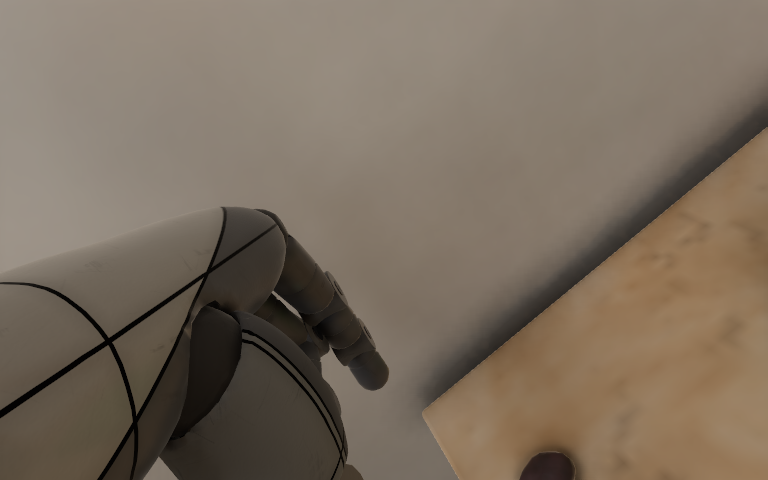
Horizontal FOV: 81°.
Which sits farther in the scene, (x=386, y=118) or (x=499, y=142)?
(x=499, y=142)

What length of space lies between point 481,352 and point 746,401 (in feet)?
0.57

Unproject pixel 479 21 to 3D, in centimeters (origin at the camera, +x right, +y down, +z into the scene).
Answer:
(5.1, -11.6, 23.9)

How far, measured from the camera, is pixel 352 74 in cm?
22.6

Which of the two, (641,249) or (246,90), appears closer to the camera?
(246,90)

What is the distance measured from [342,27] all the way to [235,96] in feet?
0.20

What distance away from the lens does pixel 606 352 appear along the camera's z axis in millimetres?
306

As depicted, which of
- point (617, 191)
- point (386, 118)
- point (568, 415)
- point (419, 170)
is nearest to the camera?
point (386, 118)

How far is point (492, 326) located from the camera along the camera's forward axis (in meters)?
0.37

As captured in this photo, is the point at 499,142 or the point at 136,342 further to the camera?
the point at 499,142

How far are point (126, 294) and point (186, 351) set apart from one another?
13 mm

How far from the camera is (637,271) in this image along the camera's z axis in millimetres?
331

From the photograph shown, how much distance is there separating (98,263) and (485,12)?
0.23 metres

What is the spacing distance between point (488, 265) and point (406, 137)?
0.13 m

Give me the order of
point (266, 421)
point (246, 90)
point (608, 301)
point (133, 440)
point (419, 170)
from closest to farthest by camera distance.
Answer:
point (133, 440) < point (266, 421) < point (246, 90) < point (419, 170) < point (608, 301)

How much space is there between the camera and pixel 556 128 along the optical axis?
29.5cm

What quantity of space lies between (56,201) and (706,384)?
357 mm

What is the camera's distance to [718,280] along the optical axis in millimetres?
298

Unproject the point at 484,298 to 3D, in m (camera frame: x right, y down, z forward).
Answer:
(0.077, 0.045, 0.347)

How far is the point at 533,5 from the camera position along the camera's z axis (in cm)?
24.7

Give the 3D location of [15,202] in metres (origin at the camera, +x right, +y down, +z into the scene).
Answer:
(-0.159, -0.016, 0.195)

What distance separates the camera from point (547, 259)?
1.164 ft

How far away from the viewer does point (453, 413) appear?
335 millimetres
